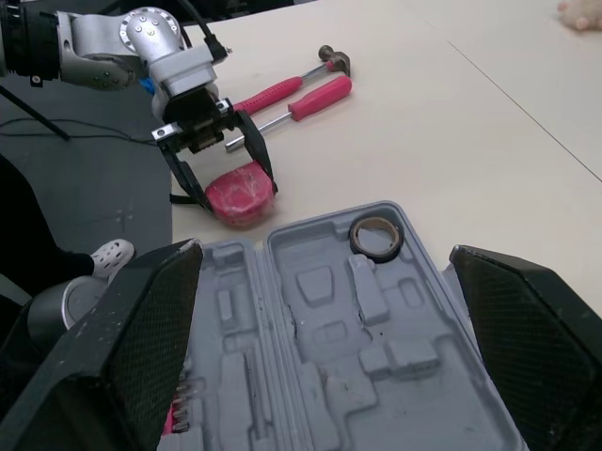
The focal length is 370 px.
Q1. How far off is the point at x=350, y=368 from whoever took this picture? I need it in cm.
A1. 23.8 centimetres

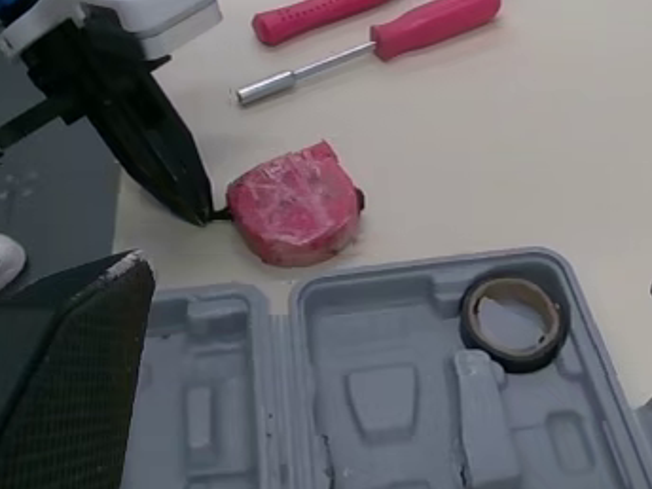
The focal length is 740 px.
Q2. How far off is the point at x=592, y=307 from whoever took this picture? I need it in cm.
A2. 31.1 centimetres

